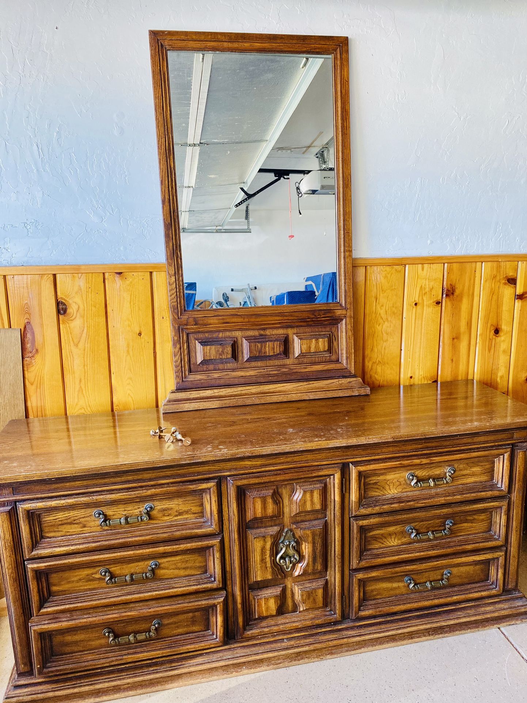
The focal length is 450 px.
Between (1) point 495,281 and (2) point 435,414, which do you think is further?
(1) point 495,281

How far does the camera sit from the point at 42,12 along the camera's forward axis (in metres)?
1.46

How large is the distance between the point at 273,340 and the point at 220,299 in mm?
246

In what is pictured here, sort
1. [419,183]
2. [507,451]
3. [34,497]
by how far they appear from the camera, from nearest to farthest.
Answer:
[34,497]
[507,451]
[419,183]

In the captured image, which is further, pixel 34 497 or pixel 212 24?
pixel 212 24

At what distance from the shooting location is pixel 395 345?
185 cm

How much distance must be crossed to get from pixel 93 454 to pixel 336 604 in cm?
90

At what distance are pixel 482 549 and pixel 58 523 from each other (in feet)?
4.42

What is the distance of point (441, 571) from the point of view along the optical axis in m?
1.52

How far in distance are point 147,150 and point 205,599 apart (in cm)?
148

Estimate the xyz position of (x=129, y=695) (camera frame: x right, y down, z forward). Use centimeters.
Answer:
(-39, 100, 132)

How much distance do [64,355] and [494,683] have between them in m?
1.72

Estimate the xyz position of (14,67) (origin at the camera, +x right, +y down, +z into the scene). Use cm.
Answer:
(-81, -92, 148)

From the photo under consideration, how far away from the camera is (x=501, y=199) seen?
1858mm

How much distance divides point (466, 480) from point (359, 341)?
2.07ft

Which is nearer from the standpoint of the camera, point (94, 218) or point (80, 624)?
point (80, 624)

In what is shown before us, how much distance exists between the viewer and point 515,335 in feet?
6.40

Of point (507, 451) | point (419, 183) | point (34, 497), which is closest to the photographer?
point (34, 497)

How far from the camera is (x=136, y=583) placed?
4.36ft

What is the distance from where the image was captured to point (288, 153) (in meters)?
1.60

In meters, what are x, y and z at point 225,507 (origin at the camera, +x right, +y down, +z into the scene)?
(-0.11, 0.46, 1.33)

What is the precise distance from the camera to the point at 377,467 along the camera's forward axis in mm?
1396

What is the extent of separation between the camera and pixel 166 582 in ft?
4.40
